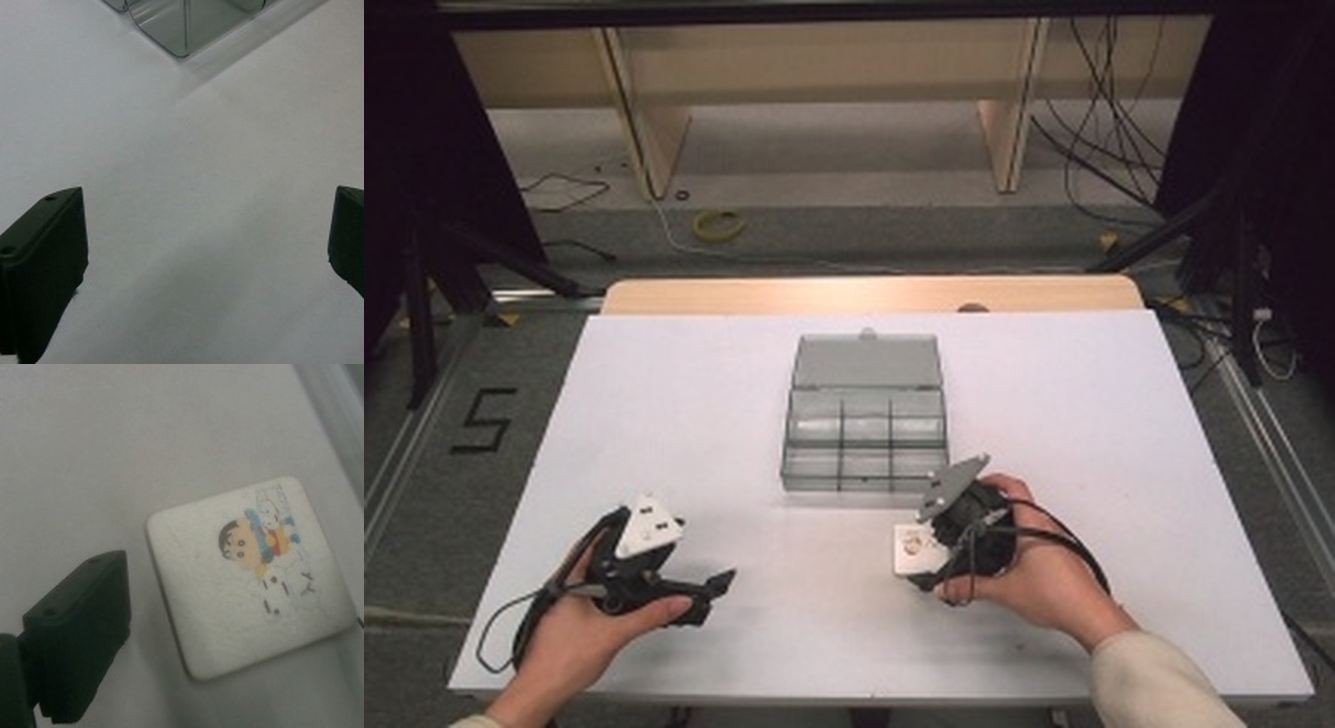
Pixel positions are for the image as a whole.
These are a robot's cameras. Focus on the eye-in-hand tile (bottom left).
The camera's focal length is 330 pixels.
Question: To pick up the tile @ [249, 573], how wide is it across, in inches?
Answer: about 2.3 inches

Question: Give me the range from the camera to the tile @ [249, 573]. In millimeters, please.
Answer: about 111 millimeters

